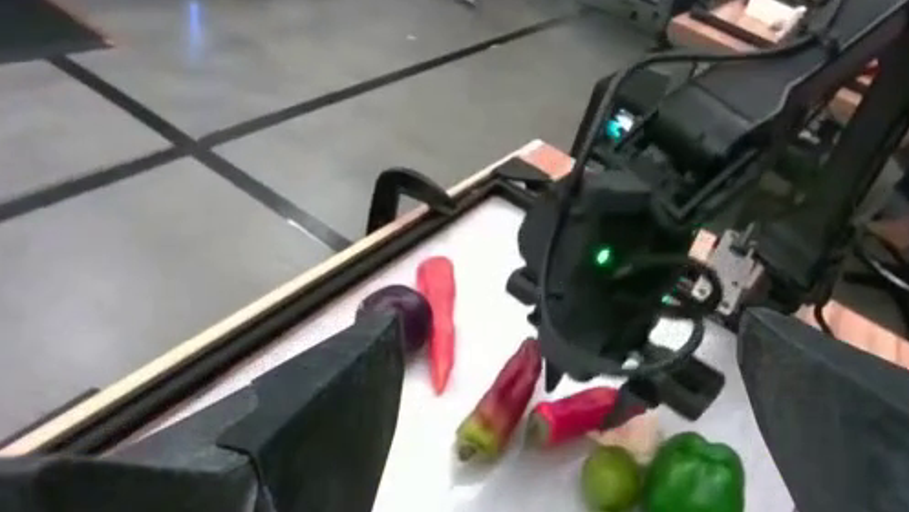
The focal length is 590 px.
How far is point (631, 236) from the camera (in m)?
0.35
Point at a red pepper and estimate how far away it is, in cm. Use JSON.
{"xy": [436, 273], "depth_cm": 58.8}
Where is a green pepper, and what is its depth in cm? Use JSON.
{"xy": [692, 489], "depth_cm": 42.5}
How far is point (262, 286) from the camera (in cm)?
166.7
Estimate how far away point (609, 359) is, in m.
0.38
